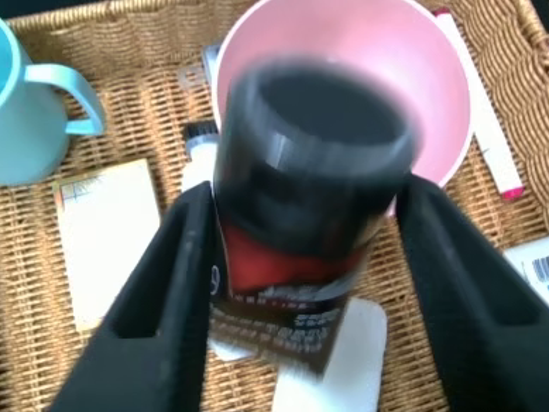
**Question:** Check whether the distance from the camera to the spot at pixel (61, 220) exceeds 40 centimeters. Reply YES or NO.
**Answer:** NO.

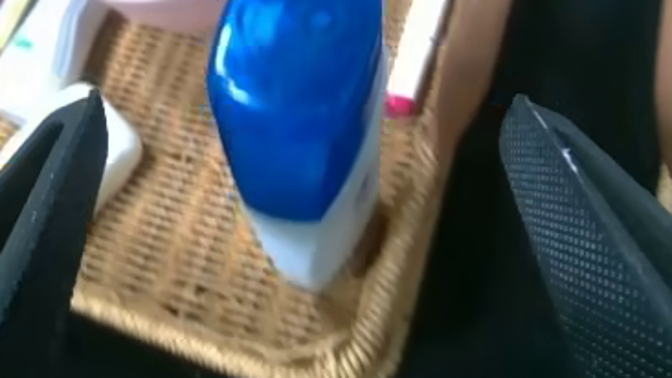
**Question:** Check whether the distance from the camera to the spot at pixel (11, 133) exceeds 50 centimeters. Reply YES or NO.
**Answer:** NO.

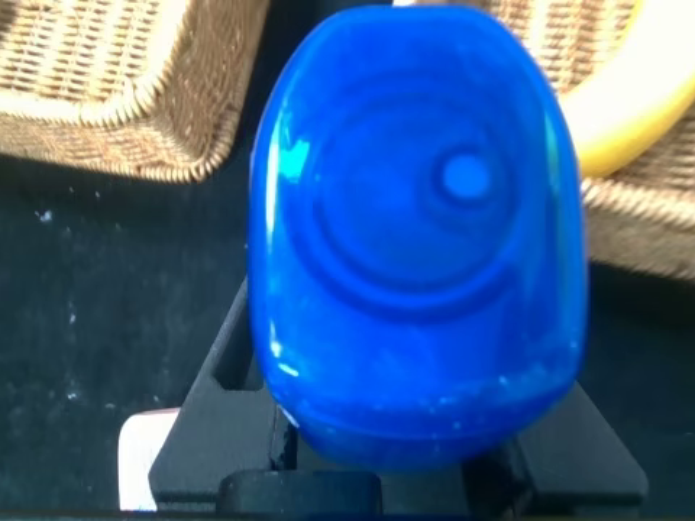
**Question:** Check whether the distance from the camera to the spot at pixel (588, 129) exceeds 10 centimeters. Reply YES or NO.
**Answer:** YES.

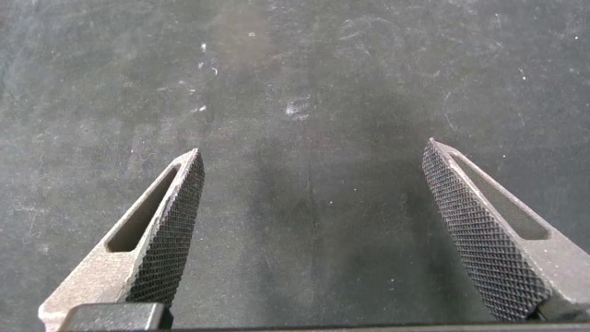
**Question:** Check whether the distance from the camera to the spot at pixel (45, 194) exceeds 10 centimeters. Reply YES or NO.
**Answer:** YES.

